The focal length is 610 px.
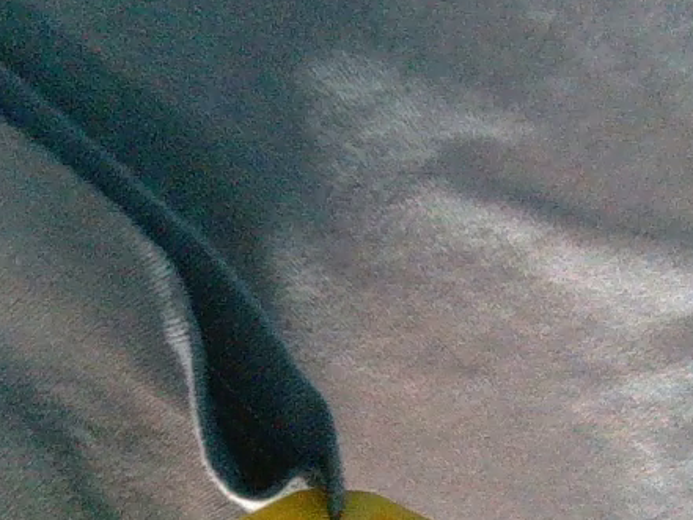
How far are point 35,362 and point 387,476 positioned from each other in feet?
0.27

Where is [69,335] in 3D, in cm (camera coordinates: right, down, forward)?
(-5.0, 1.4, 10.8)

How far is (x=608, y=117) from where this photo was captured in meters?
0.12

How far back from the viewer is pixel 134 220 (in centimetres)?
10.4

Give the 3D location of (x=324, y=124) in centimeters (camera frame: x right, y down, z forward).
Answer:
(-0.4, -2.3, 10.9)

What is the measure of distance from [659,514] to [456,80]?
145 mm

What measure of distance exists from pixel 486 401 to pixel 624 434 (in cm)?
4.6

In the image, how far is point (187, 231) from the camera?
0.11 metres

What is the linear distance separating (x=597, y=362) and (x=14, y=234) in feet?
0.42

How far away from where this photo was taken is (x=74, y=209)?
0.10m

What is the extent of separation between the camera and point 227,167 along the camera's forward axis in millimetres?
107

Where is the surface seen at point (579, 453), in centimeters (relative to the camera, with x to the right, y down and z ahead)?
(6.1, 5.0, 15.8)

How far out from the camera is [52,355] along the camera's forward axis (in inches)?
4.27

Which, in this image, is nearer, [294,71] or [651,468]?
[294,71]

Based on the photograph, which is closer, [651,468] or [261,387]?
[261,387]

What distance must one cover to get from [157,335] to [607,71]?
0.322 ft

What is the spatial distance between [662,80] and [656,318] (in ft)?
0.18

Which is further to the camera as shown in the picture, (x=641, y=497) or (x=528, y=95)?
(x=641, y=497)

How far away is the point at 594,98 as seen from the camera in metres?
0.12

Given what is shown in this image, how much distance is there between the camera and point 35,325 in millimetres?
106

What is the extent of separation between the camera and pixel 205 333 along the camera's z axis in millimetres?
117
